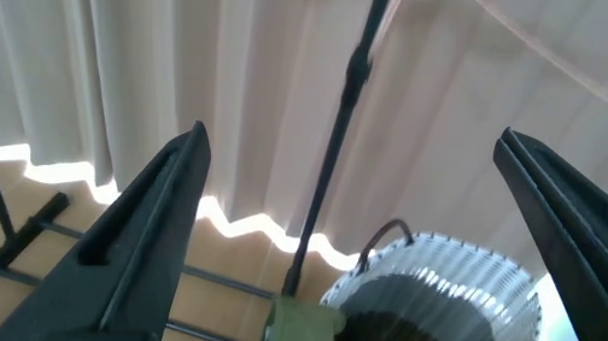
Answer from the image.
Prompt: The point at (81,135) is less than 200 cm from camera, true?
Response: Yep.

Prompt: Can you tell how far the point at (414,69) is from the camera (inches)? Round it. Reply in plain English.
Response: The range from the camera to the point at (414,69) is 34 in.

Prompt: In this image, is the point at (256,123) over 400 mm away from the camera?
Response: Yep.

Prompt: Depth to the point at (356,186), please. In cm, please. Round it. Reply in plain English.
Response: The distance between the lens and the point at (356,186) is 111 cm.

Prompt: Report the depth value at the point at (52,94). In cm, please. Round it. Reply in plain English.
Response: From the viewpoint of this photo, the point at (52,94) is 113 cm away.

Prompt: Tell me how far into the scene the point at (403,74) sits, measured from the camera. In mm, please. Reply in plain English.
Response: The camera sees the point at (403,74) at a depth of 866 mm.

